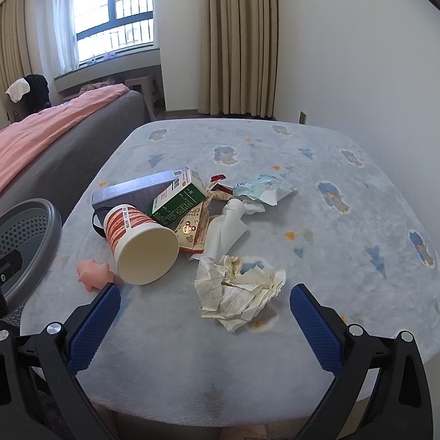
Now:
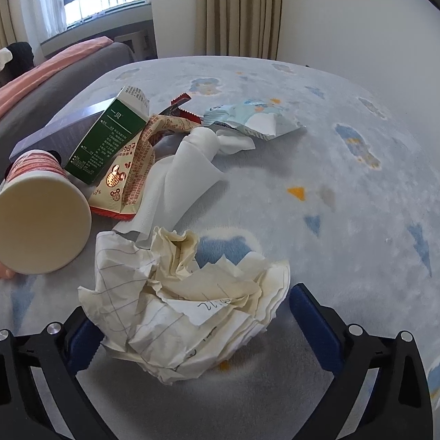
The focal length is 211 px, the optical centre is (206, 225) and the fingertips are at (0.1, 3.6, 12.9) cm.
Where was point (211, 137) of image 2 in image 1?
[240, 205]
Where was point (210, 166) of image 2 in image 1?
[241, 222]
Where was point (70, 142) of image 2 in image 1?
[143, 200]
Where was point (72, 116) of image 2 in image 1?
[143, 181]
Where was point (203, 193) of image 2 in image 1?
[238, 237]
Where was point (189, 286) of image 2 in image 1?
[241, 280]
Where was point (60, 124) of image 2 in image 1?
[135, 186]
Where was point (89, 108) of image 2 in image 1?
[154, 176]
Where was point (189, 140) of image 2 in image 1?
[230, 208]
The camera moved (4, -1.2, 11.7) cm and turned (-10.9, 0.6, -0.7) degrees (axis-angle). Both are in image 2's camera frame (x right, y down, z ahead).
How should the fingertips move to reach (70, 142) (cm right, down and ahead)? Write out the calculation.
Match in image 1: (143, 200)
Lens distortion: too large to triangulate
Estimated depth: about 16.1 cm
Right of the camera: about -13.0 cm
Down from the camera: about -8.0 cm
Offset = (right, down, depth) - fingertips = (-13.0, -8.0, 16.1) - (0.1, 3.6, 12.9) = (-13.1, -11.6, 3.2) cm
Between the fingers? no
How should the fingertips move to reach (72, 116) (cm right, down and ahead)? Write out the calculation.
Match in image 1: (143, 181)
Lens distortion: too large to triangulate
Estimated depth: about 15.7 cm
Right of the camera: about -13.1 cm
Down from the camera: about -10.8 cm
Offset = (right, down, depth) - fingertips = (-13.1, -10.8, 15.7) - (0.1, 3.6, 12.9) = (-13.2, -14.4, 2.8) cm
Between the fingers? no
